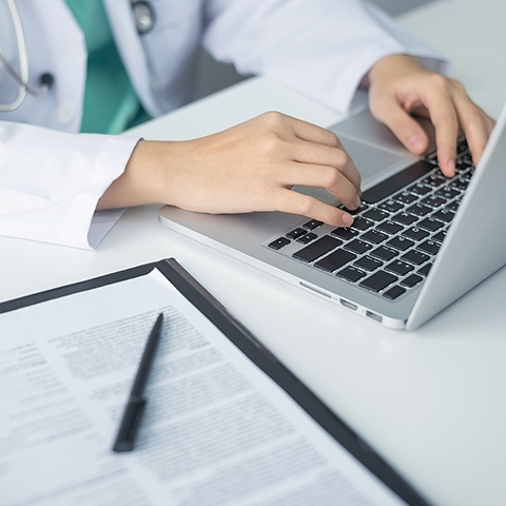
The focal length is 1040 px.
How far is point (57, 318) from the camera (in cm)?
90.4
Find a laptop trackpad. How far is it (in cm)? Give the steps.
Position in the image: (365, 166)
Edges: (297, 191), (407, 152)
Apparent span = √((407 − 297)² + (191 − 152)²) = 117 px
Real span ≈ 13.0 cm
Distance from the camera = focal length × real span ÷ apparent span = 1040 × 13.0 ÷ 117 = 115.6 cm
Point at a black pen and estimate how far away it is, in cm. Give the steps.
Position in the image: (137, 393)
Edges: (121, 450), (160, 313)
Apparent span = √((160 − 121)² + (450 − 313)²) = 142 px
Real span ≈ 11.0 cm
Distance from the camera = focal length × real span ÷ apparent span = 1040 × 11.0 ÷ 142 = 80.6 cm
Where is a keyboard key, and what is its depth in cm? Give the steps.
Position in the image: (317, 249)
Edges: (294, 257), (338, 239)
Apparent span = √((338 − 294)² + (257 − 239)²) = 48 px
Real span ≈ 4.5 cm
Distance from the camera = focal length × real span ÷ apparent span = 1040 × 4.5 ÷ 48 = 97.5 cm
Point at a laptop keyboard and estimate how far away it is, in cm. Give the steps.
Position in the image: (386, 229)
Edges: (314, 267), (472, 172)
Apparent span = √((472 − 314)² + (267 − 172)²) = 184 px
Real span ≈ 17.8 cm
Distance from the camera = focal length × real span ÷ apparent span = 1040 × 17.8 ÷ 184 = 100.6 cm
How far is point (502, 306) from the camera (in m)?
0.945
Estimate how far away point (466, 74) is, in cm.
139.6
